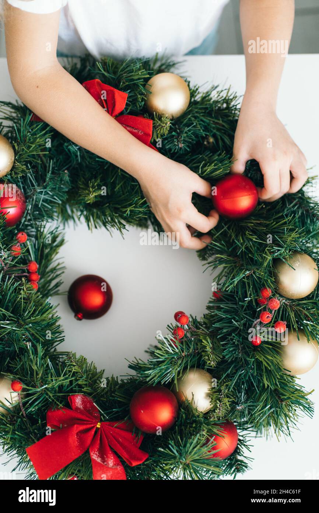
The photo places the shiny red ornament at [153, 409] at a depth of 25.7 inches.
The shiny red ornament at [153, 409] and pixel [248, 396] sit about 4.8 inches from each other.
The camera sees the gold bauble in wreath at [167, 95] at a depth of 28.1 inches.
In this image, the depth of pixel [38, 355] is roughly 26.4 inches.
A string stretched from pixel [11, 358] to the gold bauble in wreath at [167, 95] would measure 15.4 inches.
Pixel [11, 358] appears at a camera distance of 27.5 inches.
